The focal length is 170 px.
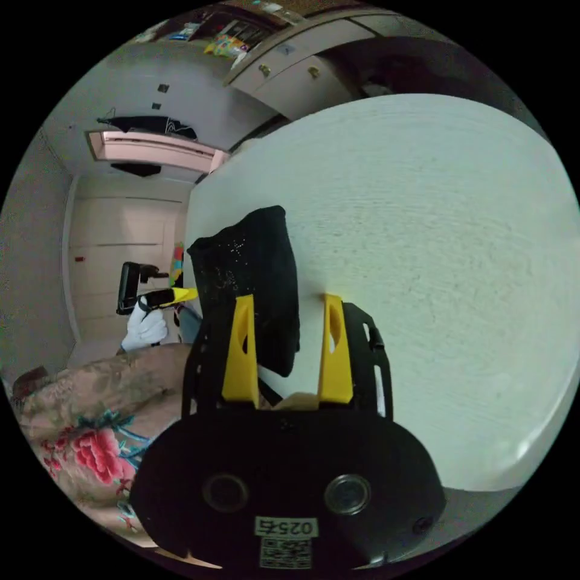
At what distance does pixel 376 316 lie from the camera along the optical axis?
139 mm

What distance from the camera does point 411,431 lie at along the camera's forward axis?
0.113 meters

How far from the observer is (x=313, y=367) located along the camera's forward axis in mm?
197

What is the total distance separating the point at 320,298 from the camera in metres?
0.178

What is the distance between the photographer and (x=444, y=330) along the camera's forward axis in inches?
3.88

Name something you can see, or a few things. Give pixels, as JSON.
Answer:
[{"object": "folded black pants", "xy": [254, 284]}, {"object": "broad white table", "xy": [435, 241]}]

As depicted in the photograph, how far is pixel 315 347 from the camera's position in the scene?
19.1 cm

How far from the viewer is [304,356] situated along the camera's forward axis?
0.204 meters
